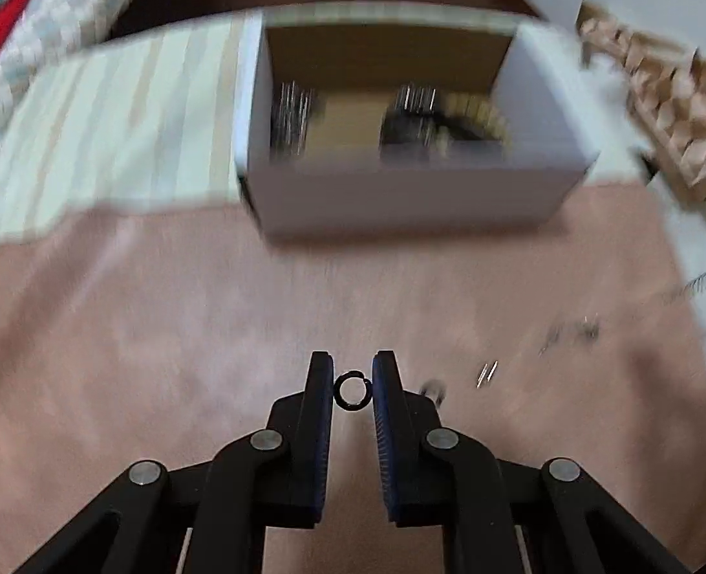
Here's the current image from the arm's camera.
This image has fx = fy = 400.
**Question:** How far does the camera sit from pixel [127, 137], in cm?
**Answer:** 24.6

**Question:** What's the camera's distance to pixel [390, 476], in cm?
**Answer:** 7.2

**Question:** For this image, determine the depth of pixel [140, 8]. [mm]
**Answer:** 984

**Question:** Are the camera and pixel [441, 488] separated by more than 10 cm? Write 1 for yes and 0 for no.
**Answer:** 0

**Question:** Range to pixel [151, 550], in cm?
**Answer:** 4.8

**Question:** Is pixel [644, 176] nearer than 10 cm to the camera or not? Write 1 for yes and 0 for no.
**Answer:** 0

